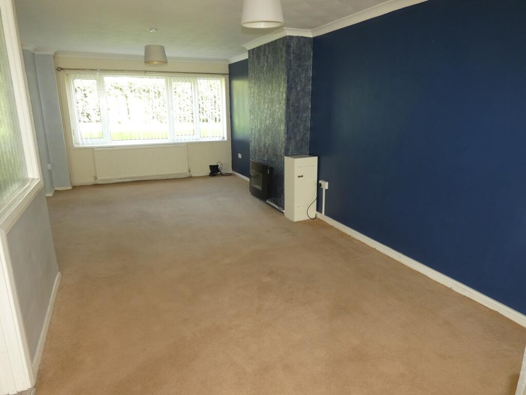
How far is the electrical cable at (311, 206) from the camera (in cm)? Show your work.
Endpoints: (314, 198), (313, 219)
Physical span ≈ 28.9 cm
Span in pixels = √((314 − 313)² + (219 − 198)²) = 21 px
Focal length ≈ 330 px
Distance = focal length × physical span / span in pixels = 330 × 28.9 / 21 = 454.1 cm
